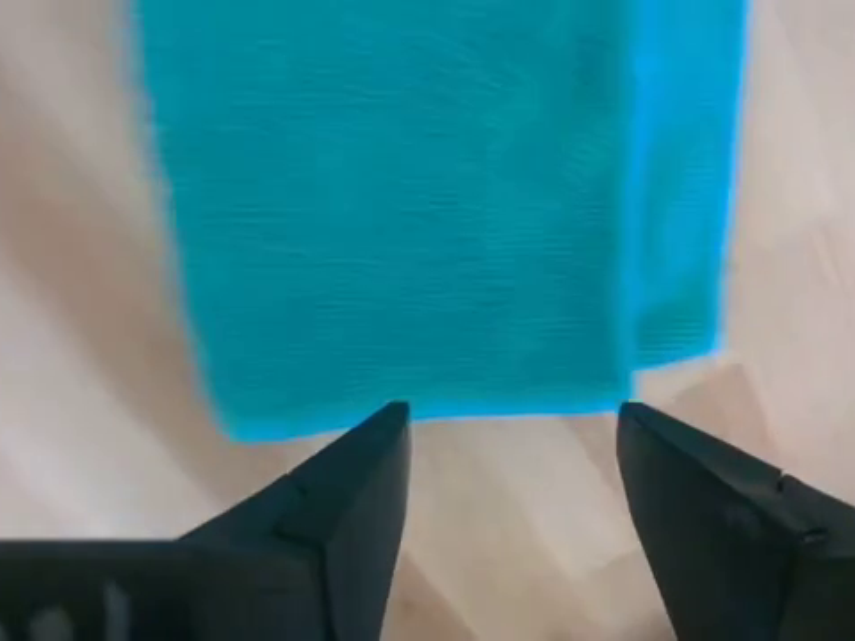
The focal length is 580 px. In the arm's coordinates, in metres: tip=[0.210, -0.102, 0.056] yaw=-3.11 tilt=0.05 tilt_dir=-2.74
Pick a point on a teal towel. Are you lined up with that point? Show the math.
Teal towel: pixel (396, 141)
Going straight down, the gripper lands at: (485, 312)
Error right in the picture ≈ -0.025 m
Error up in the picture ≈ 0.049 m
Picture right, in the arm's axes = (cos(yaw), sin(yaw)) = (cos(-3.11), sin(-3.11)) = (-1.000, -0.032)
Picture up, in the arm's axes = (-sin(yaw), cos(yaw)) = (0.032, -1.000)
Move = error right × picture right + error up × picture up = -0.025 × (-1.000, -0.032) + 0.049 × (0.032, -1.000) = (0.027, -0.048) m
Goal = tip + move = (0.210, -0.102) + (0.027, -0.048) = (0.237, -0.150) m
Length of the move = √(0.027² + (-0.048)²) = 0.055 m
Lined up (within 0.02 m)? 0.055 ≥ 0.02, so no
